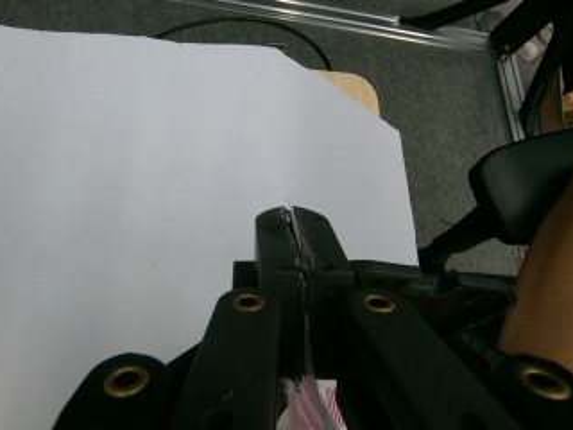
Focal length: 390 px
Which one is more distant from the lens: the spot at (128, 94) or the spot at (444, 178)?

The spot at (444, 178).

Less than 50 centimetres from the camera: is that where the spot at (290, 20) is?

No.

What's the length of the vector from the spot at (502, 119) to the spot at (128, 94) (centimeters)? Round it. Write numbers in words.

One hundred thirty-two centimetres.

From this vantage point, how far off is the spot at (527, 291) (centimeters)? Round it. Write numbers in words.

Twenty-eight centimetres.

